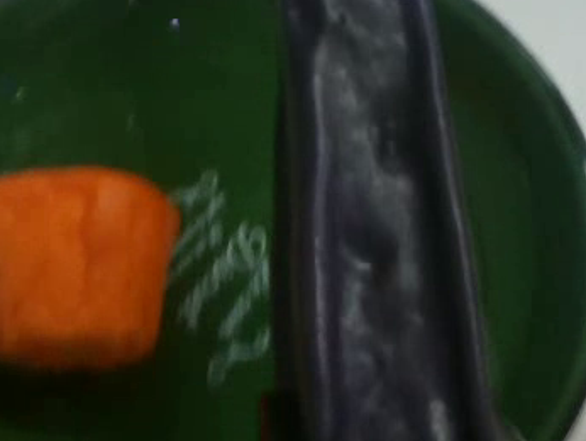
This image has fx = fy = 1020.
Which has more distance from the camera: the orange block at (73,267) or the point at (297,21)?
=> the orange block at (73,267)
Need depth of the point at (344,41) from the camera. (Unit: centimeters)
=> 16.7cm
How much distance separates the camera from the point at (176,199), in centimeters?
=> 33.1cm
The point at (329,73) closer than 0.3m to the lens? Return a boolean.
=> true
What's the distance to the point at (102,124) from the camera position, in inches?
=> 13.2in
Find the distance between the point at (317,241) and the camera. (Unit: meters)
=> 0.156m
